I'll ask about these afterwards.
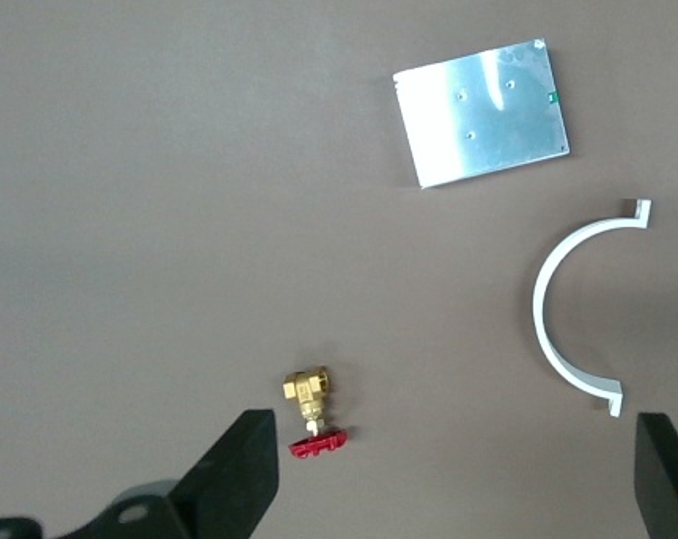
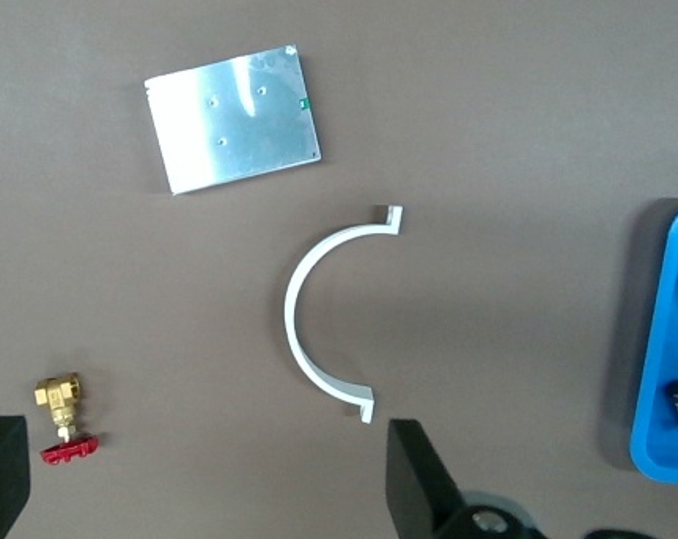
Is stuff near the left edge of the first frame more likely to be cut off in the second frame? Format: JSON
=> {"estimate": "yes"}
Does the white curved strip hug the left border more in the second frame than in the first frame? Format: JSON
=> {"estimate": "yes"}
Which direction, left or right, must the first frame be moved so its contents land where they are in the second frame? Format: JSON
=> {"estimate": "left"}
